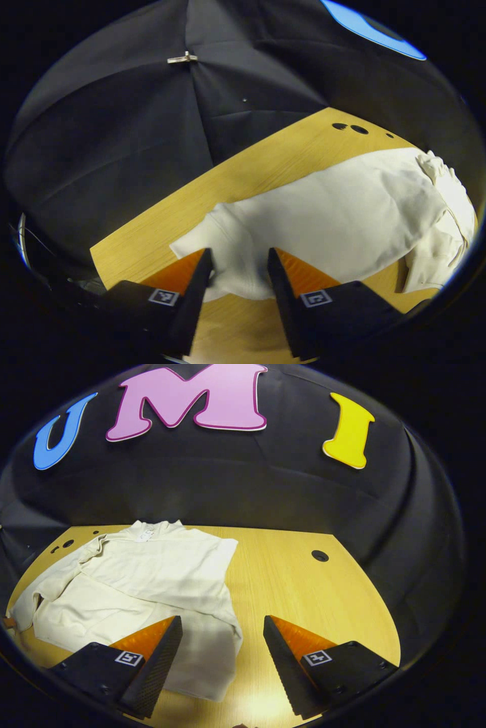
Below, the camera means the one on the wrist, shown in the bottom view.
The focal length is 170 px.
Question: What's nearer the camera in this picture, the collar at (x=160, y=528) or the spot at (x=324, y=641)?
Answer: spot at (x=324, y=641)

Question: please estimate depth for the spot at (x=94, y=508)
Use centimeters. Digits only.
Answer: 37.6

Question: Looking at this photo, what's the depth of the spot at (x=298, y=526), in centimeters? Digits only.
Answer: 52.5

Question: What's the distance to the spot at (x=142, y=522) from the camera position, in centimeters? Digits only.
Answer: 47.3

